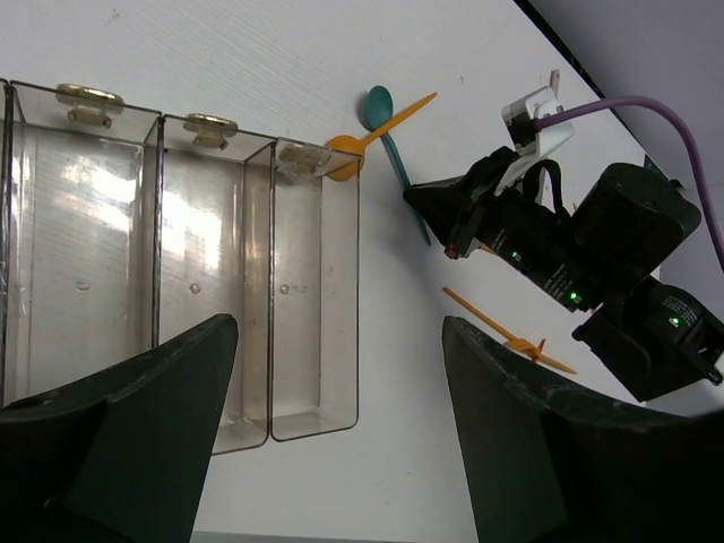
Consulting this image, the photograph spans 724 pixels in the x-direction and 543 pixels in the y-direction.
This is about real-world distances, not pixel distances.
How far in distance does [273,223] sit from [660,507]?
0.37 metres

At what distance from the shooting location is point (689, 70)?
67.1 centimetres

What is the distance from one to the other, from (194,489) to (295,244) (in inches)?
12.01

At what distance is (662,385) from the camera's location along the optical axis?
0.33 m

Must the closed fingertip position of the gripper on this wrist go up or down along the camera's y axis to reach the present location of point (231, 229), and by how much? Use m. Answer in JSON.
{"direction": "up", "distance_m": 0.056}

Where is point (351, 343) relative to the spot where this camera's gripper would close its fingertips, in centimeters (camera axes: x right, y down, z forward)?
(0.3, 5.0, 28.8)

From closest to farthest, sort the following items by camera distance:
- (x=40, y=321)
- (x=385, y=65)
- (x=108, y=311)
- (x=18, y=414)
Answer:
(x=18, y=414) → (x=40, y=321) → (x=108, y=311) → (x=385, y=65)

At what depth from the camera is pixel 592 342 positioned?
35.1 cm

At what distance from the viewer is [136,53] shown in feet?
1.10

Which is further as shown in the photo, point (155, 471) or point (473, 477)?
point (473, 477)

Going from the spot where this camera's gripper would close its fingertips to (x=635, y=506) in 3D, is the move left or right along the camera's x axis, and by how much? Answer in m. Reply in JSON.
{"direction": "right", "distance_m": 0.039}

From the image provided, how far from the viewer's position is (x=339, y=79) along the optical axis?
441 millimetres

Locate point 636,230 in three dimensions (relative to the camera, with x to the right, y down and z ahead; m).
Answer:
(0.198, -0.032, 0.308)

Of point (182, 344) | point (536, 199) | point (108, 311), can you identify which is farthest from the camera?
point (536, 199)

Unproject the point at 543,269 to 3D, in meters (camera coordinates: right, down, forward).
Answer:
(0.158, -0.005, 0.367)

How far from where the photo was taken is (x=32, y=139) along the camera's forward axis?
0.30 meters

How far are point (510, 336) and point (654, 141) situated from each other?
1.824 ft

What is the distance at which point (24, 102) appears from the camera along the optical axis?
0.27 metres

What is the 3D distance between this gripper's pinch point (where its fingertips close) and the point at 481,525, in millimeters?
71

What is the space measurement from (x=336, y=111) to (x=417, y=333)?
0.25 meters

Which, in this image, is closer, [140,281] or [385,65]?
[140,281]

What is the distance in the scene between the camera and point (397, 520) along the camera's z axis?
0.46m

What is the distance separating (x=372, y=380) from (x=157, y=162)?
0.28 metres

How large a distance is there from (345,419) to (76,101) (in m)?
0.34

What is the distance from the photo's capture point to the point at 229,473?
0.36 m

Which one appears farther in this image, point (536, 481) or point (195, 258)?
point (195, 258)

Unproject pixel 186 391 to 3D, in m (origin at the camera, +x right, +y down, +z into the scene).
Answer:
(-0.041, 0.028, 0.108)
